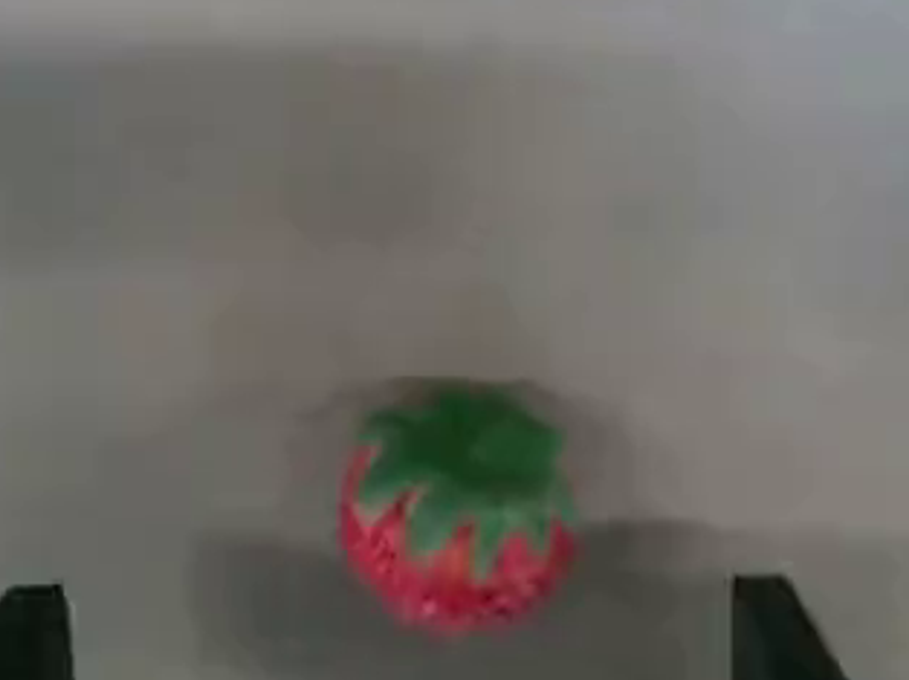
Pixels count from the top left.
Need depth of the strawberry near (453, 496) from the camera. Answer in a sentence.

The distance from the camera to the strawberry near (453, 496) is 14.7 centimetres.

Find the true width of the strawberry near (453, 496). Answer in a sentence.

The true width of the strawberry near (453, 496) is 3.1 centimetres.

